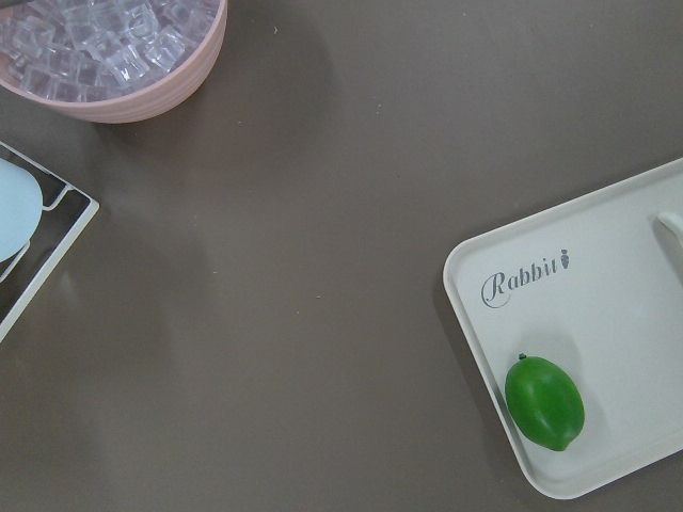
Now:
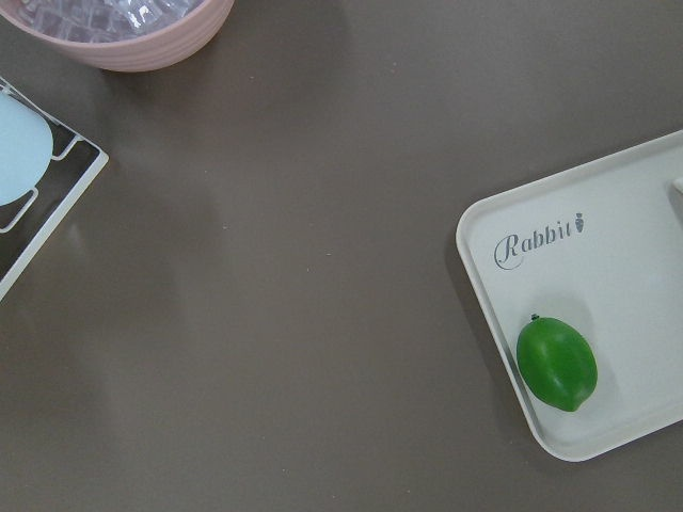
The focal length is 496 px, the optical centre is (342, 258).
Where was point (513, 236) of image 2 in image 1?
[500, 274]
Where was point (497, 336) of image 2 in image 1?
[487, 376]
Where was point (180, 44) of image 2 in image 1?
[167, 98]
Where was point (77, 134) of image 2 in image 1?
[67, 184]
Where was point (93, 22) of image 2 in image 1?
[80, 77]
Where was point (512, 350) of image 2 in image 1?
[502, 390]
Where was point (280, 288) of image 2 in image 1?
[270, 332]
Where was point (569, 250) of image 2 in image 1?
[555, 286]
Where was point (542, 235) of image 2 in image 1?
[528, 272]
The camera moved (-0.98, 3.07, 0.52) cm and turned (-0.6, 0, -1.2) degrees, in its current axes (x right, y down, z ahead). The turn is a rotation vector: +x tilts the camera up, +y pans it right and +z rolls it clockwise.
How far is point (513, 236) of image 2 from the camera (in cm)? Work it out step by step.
In image 1: (500, 274)
Lens distortion: small
Without the rotation = (500, 274) rotated by (0.6, 0, 1.2) degrees = (500, 272)
Disparity in y = 272 - 236 = 36 px
Pixels from centre = 272 - 258 = 14 px
Depth = (focal length * move down - pixels from centre * move ahead) / disparity = (496 * 3.07 - 14 * 0.52) / 36 = (1522.72 - 7.28) / 36 = 1515.44 / 36 = 42.1 cm
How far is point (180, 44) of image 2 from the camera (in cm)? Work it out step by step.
In image 1: (167, 98)
Lens distortion: small
Without the rotation = (167, 98) rotated by (0.6, 0, 1.2) degrees = (170, 89)
Disparity in y = 89 - 44 = 45 px
Pixels from centre = 89 - 258 = -169 px
Depth = (focal length * move down - pixels from centre * move ahead) / disparity = (496 * 3.07 - (-169) * 0.52) / 45 = (1522.72 - (-87.88)) / 45 = 1610.6 / 45 = 35.8 cm
